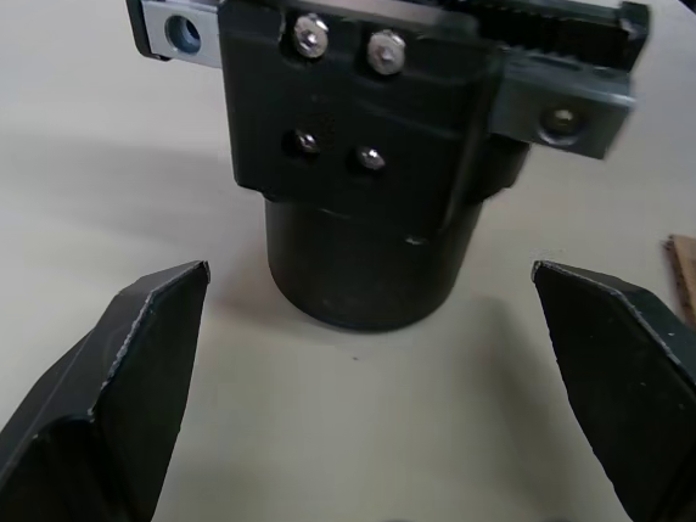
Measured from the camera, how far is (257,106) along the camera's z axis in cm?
6.6

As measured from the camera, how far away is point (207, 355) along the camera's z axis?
10.1cm

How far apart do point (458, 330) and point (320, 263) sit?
0.037 m

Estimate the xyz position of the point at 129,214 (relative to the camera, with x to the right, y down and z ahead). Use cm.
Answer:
(-5.9, -1.2, 12.6)

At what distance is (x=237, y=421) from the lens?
0.091m

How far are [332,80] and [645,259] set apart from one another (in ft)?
0.360

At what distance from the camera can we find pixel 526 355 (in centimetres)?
10.6

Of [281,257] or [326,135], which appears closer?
[326,135]

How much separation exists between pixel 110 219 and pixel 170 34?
0.211 feet

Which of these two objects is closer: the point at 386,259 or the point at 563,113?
the point at 563,113

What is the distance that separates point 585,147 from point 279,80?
0.143 ft

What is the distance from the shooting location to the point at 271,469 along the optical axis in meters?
0.085

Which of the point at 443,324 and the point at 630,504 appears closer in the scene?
the point at 630,504

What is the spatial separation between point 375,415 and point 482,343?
30 millimetres

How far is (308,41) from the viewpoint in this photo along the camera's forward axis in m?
0.061

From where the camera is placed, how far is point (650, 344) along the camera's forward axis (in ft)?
0.216

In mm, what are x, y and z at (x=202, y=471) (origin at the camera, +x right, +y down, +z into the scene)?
(-25, 36, 83)

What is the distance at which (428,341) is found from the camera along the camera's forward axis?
0.354 ft

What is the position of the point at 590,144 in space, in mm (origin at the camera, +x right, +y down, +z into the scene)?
(34, -16, 67)

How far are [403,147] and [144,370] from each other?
47mm

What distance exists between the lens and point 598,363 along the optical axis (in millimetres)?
77
